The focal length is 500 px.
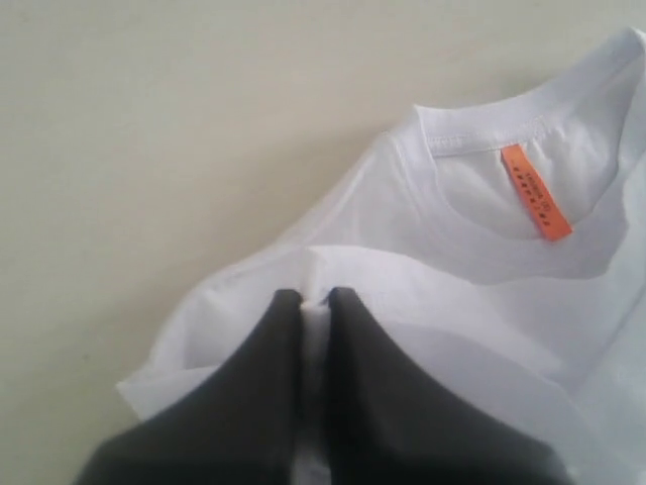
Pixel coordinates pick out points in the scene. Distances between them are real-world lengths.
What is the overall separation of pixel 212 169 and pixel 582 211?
203 millimetres

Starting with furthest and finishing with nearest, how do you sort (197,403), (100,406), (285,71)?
(285,71) > (100,406) > (197,403)

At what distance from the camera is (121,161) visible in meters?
0.218

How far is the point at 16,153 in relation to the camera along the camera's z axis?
8.19 inches

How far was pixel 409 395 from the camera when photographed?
74 millimetres

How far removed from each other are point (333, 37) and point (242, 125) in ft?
0.242

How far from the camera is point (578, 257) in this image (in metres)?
0.268

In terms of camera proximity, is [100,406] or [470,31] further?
[470,31]

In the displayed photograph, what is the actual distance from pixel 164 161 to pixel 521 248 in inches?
7.21

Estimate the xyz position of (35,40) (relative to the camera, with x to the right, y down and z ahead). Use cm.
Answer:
(-12.6, -7.9, 22.1)

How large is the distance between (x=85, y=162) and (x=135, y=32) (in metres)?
0.068

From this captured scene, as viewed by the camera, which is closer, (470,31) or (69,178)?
(69,178)

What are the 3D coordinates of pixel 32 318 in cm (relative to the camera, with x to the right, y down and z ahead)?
(-11.2, 3.8, 19.5)

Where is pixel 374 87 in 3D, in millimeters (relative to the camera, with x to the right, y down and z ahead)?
(29, -70, 264)

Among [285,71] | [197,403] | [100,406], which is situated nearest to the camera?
[197,403]

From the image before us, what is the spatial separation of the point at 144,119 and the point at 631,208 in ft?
0.875

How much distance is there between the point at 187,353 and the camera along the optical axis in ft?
0.644

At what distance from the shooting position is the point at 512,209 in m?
0.266

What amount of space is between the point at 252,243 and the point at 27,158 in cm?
9.9

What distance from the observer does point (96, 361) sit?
19.7cm

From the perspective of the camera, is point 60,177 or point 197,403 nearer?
point 197,403

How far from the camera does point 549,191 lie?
0.276 metres

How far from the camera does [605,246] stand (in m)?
0.274
